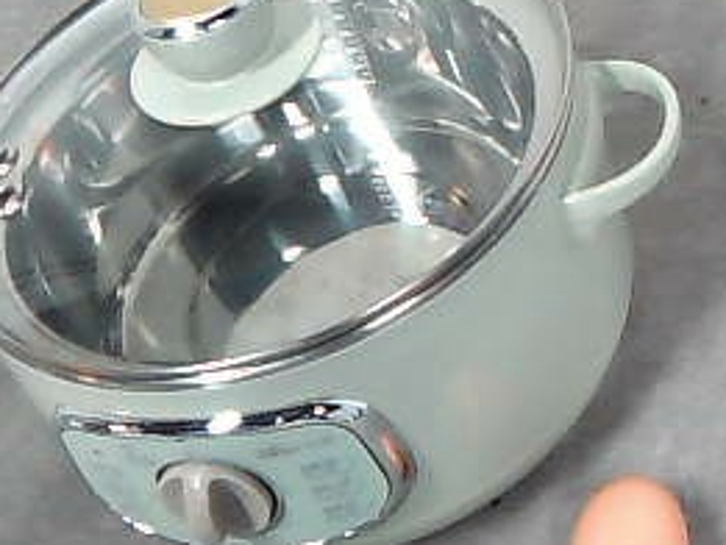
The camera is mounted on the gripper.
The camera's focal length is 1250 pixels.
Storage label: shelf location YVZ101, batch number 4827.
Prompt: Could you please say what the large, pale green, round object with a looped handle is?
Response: It is an electric cooking pot with a clear lid.

Prompt: For this image, determine the depth of pixel (488, 243).
Response: 404 millimeters

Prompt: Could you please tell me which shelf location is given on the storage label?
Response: The shelf location is YVZ101.

Prompt: What's the camera's distance to pixel (18, 43)?
Response: 805 millimeters

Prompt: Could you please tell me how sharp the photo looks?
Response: Somewhat soft and blurry

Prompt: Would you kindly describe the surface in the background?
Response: A plain grey surface

Prompt: the depth at the pot near (326, 362)?
Response: 395 millimeters

Prompt: please estimate depth for pixel (221, 493)
Response: 428 millimeters

